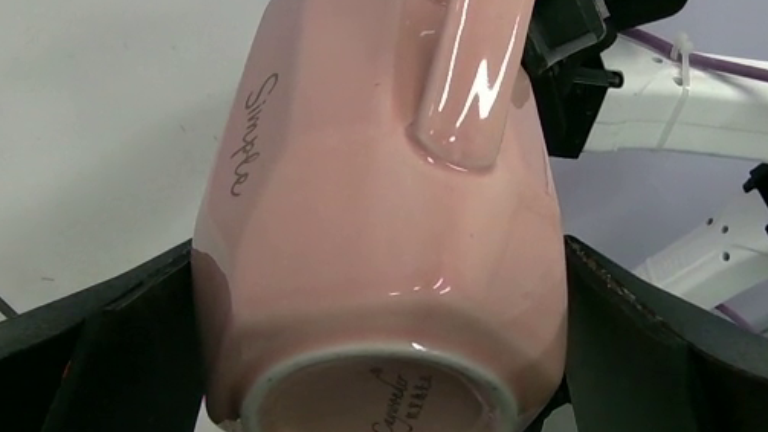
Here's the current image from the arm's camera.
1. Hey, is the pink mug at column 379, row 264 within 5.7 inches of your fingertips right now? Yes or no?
Yes
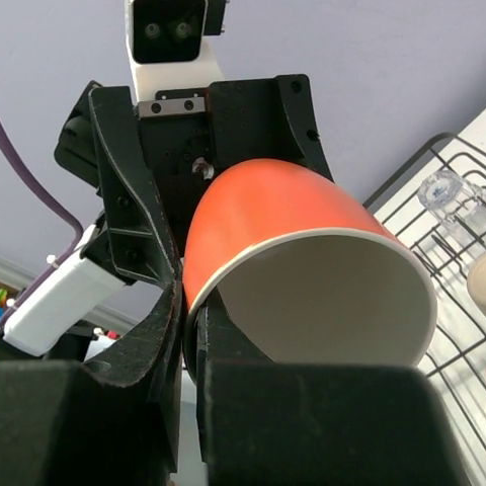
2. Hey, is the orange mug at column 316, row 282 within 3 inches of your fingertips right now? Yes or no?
Yes
